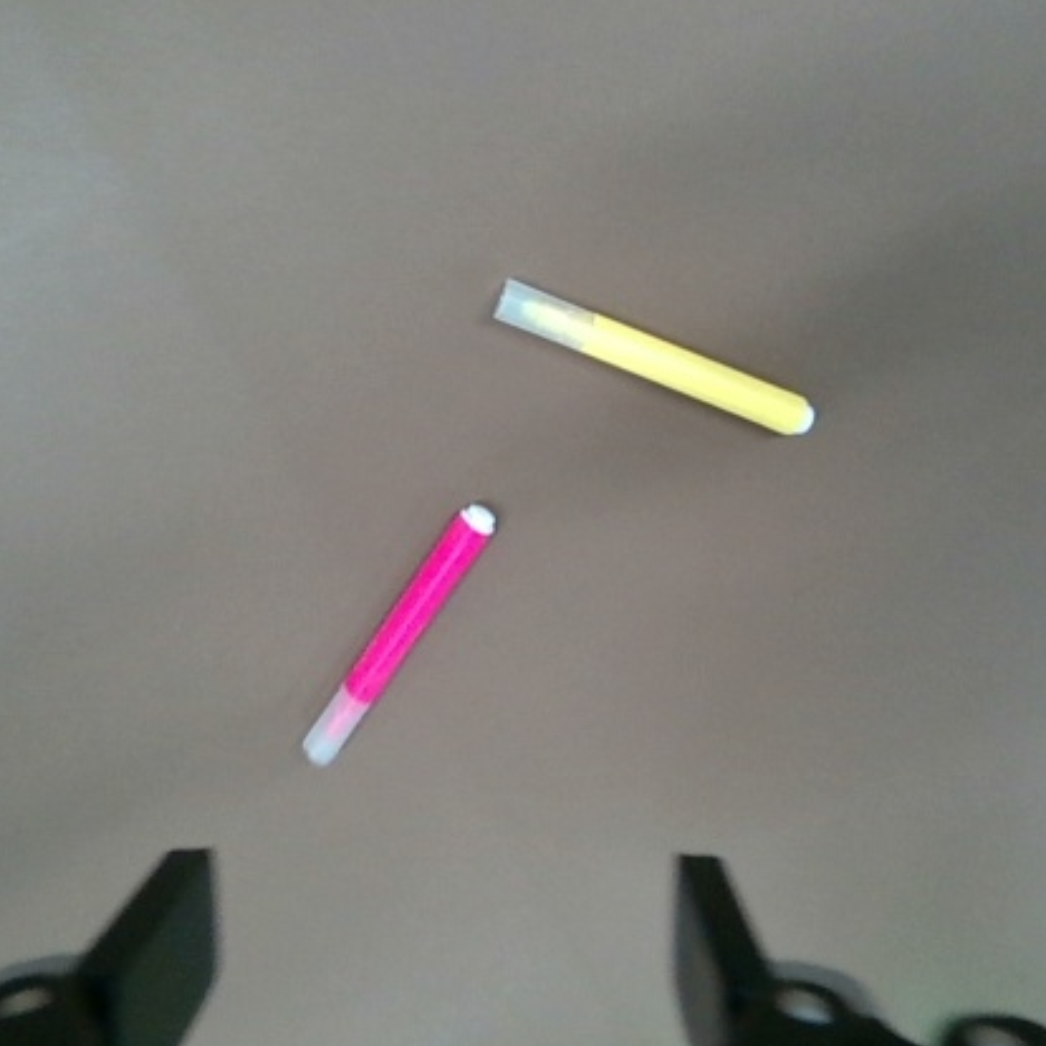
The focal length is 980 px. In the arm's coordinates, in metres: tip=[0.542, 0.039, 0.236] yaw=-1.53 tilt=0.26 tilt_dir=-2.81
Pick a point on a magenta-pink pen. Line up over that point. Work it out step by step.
Magenta-pink pen: pixel (473, 521)
Where the gripper would land: (436, 472)
Error right in the image: about 0.014 m
Error up in the image: about -0.020 m
Image right, in the arm's axes = (cos(yaw), sin(yaw)) = (cos(-1.53), sin(-1.53)) = (0.041, -0.999)
Image up, in the arm's axes = (-sin(yaw), cos(yaw)) = (0.999, 0.041)
Move = error right * image right + error up * image up = 0.014 * (0.041, -0.999) + (-0.020) * (0.999, 0.041) = (-0.019, -0.015) m
Target = tip + move = (0.542, 0.039) + (-0.019, -0.015) = (0.523, 0.024) m
Length of the move = sqrt((-0.019)^2 + (-0.015)^2) = 0.024 m
Lined up to begin with (within 0.02 m)? 0.024 >= 0.02, so no
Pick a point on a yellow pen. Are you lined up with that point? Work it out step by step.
Yellow pen: pixel (524, 306)
Where the gripper would land: (436, 472)
Error right in the image: about 0.035 m
Error up in the image: about 0.066 m
Image right, in the arm's axes = (cos(yaw), sin(yaw)) = (cos(-1.53), sin(-1.53)) = (0.041, -0.999)
Image up, in the arm's axes = (-sin(yaw), cos(yaw)) = (0.999, 0.041)
Move = error right * image right + error up * image up = 0.035 * (0.041, -0.999) + 0.066 * (0.999, 0.041) = (0.067, -0.032) m
Target = tip + move = (0.542, 0.039) + (0.067, -0.032) = (0.609, 0.007) m
Length of the move = sqrt(0.067^2 + (-0.032)^2) = 0.074 m
Lined up (within 0.02 m)? 0.074 >= 0.02, so no
